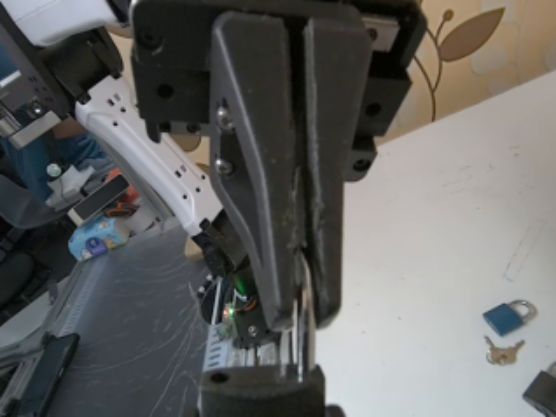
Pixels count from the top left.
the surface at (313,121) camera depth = 3.9in.
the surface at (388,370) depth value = 14.8in.
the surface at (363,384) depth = 14.8in.
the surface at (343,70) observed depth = 4.1in.
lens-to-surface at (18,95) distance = 28.9in.
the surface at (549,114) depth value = 21.6in.
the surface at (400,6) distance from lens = 5.1in.
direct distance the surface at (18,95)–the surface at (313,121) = 34.0in.
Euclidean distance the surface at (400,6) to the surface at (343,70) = 1.7in.
